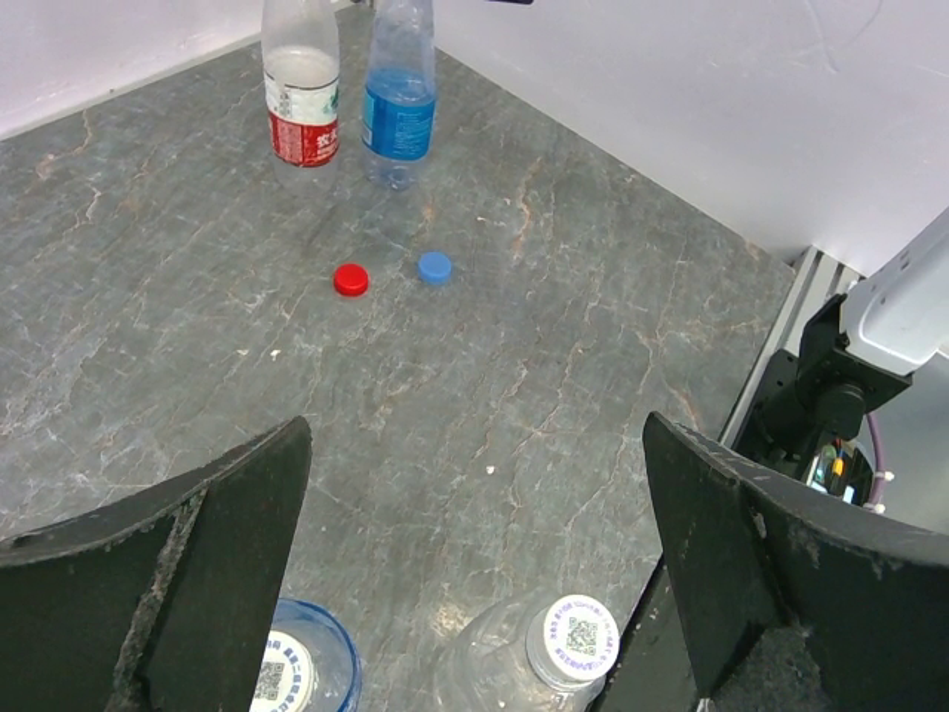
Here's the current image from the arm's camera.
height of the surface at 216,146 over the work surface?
Its height is 0.0 cm.
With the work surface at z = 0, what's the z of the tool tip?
The drop is 29.9 cm.
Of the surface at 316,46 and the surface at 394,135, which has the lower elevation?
It's the surface at 394,135.
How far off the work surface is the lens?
The camera is at 43.1 cm.
